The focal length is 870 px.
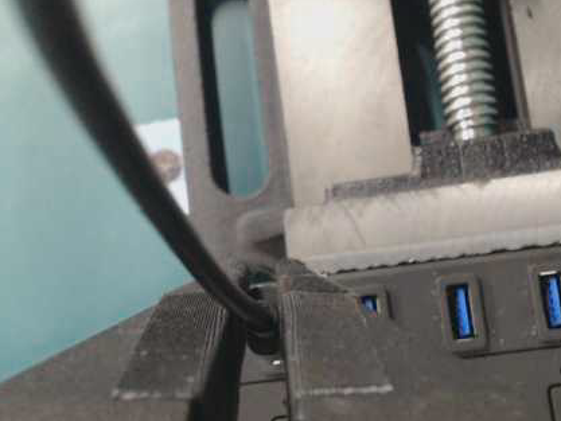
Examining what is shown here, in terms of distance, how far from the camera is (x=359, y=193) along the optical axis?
20.7cm

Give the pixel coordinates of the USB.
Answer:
(265,328)

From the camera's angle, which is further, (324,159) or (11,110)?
(11,110)

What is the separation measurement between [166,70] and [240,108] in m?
0.026

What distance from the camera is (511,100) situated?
0.793ft

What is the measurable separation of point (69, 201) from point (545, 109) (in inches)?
5.58

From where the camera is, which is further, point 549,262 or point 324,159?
point 324,159

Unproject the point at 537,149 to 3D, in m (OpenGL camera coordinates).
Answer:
(0.061, 0.014, -0.207)

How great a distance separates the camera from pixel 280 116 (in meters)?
0.251

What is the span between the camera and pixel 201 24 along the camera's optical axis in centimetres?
27.1

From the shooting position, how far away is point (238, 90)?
0.270m

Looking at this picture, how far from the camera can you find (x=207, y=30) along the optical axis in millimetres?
274

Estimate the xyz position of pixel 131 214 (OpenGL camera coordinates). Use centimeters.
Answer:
(-4.5, -0.1, -26.6)

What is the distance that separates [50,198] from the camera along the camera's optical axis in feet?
0.887

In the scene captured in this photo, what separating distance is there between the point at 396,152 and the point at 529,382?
71 millimetres

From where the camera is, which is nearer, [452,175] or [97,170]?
[452,175]

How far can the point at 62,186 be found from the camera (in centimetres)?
27.1

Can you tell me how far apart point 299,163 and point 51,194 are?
85 mm
